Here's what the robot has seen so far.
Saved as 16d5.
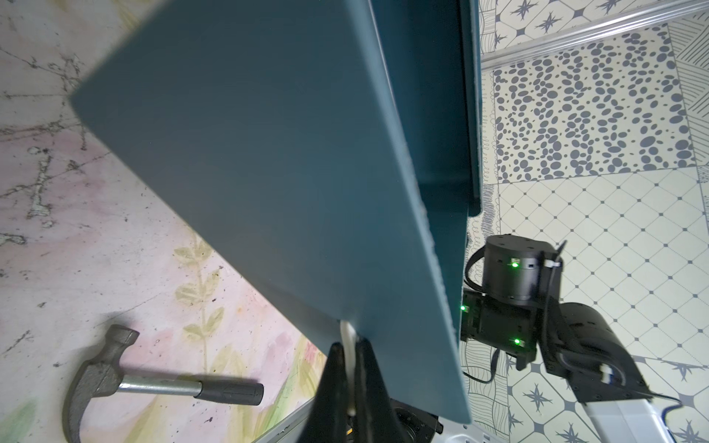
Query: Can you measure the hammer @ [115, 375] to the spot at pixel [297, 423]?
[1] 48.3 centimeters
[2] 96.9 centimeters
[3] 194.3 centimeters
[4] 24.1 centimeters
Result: [4]
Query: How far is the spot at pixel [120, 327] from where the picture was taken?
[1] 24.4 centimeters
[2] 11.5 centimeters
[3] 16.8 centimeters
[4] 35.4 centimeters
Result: [3]
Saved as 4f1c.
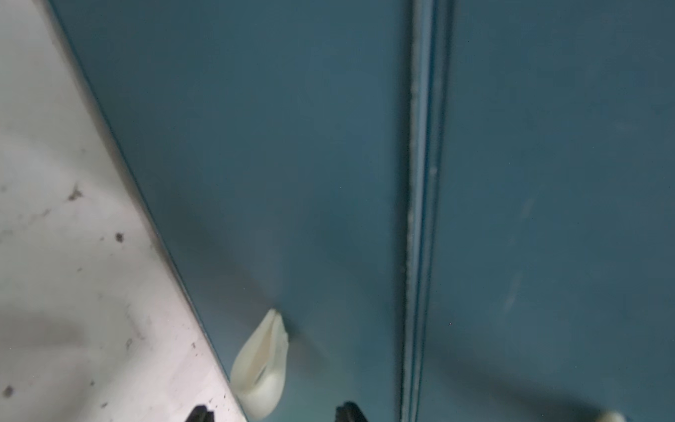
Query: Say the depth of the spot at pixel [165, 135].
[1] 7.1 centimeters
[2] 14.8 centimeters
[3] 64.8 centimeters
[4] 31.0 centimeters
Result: [1]
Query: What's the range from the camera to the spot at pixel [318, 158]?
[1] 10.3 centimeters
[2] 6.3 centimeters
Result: [2]
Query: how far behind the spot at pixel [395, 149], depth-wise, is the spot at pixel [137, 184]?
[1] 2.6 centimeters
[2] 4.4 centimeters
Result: [1]
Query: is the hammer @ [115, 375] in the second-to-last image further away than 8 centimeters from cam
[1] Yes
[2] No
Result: [1]
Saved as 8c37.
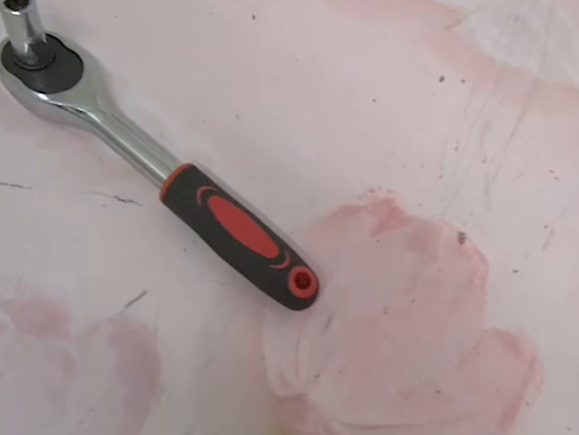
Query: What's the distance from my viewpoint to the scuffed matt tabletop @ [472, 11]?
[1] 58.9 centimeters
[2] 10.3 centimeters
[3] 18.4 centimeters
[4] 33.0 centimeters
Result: [4]
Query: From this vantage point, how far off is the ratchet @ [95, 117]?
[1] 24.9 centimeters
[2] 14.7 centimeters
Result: [1]
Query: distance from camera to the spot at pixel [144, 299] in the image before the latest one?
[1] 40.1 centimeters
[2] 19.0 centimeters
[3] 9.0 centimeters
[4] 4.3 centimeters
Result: [3]
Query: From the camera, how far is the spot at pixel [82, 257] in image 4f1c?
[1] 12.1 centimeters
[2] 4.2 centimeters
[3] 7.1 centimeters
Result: [3]
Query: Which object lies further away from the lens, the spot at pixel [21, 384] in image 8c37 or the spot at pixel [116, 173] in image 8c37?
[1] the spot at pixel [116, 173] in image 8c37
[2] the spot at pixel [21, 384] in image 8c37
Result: [1]
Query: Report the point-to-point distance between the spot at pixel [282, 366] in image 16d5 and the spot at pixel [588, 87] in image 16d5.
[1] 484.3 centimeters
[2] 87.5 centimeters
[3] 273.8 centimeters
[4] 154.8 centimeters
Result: [2]
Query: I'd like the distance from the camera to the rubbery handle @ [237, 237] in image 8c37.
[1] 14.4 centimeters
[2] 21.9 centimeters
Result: [2]
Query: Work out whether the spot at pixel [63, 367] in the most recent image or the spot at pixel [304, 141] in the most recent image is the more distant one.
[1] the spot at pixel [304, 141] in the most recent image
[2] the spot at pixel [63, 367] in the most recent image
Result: [1]
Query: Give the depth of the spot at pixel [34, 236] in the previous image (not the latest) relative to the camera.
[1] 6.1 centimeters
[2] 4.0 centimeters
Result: [1]
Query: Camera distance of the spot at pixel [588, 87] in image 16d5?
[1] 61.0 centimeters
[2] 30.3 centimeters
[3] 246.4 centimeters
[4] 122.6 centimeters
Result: [1]
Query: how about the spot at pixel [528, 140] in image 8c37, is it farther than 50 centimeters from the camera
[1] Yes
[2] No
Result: [2]
